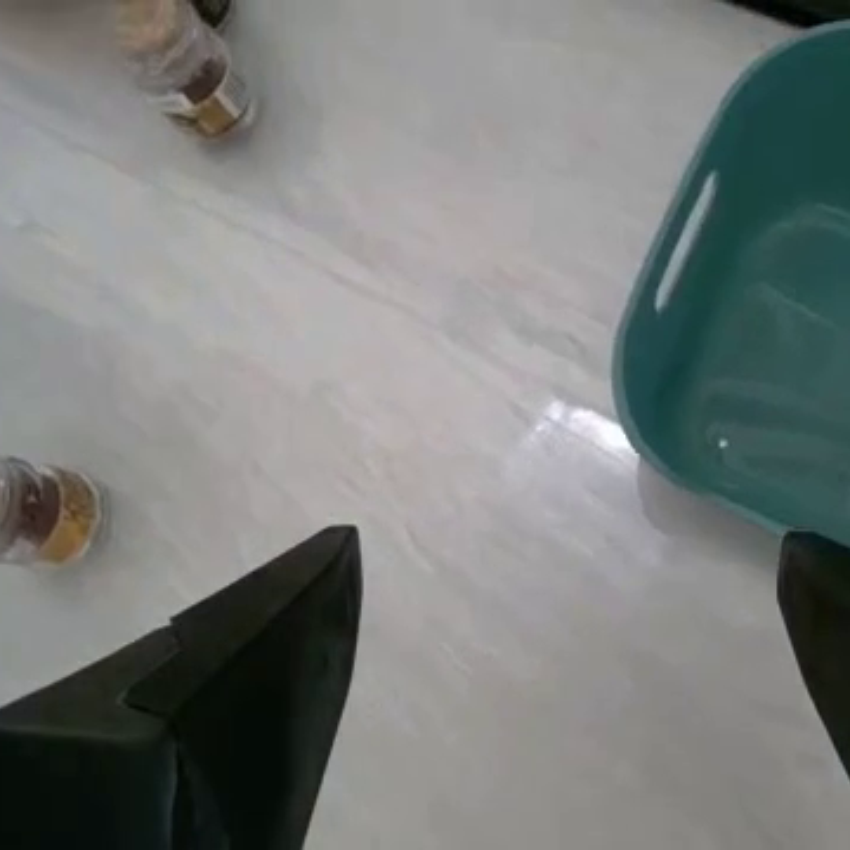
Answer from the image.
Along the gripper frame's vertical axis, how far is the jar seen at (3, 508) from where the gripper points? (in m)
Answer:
It's 0.067 m down.
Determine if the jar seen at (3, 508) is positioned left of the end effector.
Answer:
yes
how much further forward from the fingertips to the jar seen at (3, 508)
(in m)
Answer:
0.148 m more.
